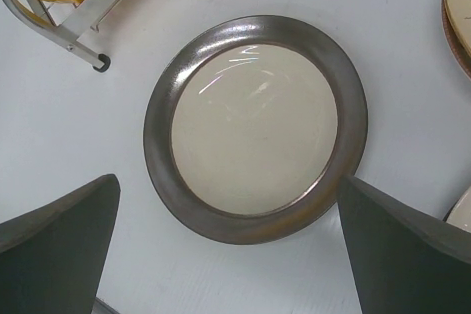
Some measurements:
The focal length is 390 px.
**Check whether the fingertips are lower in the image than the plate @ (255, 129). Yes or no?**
yes

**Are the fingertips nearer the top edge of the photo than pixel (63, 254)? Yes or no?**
yes

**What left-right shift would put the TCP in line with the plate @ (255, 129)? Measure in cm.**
right: 2.9 cm

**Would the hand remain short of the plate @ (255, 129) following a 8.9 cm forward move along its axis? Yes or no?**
yes

